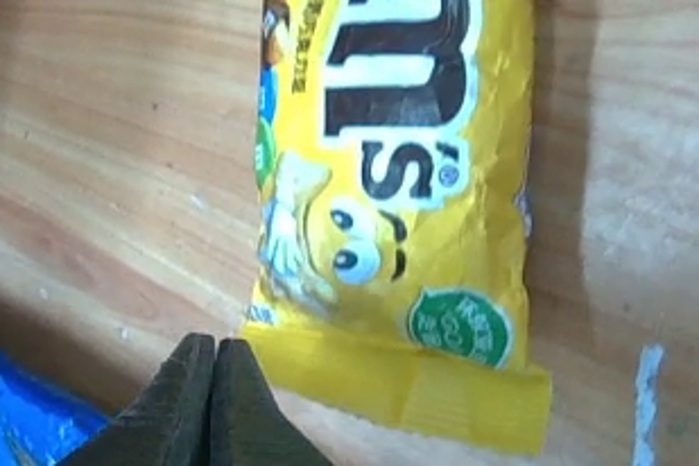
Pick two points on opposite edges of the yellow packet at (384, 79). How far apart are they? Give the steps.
True size: about 4.6 cm
Edge pixels: (261, 79), (530, 79)
Apparent size = 530 - 261 = 269 px
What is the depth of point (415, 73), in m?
0.132
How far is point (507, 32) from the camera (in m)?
0.129
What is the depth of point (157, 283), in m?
0.218
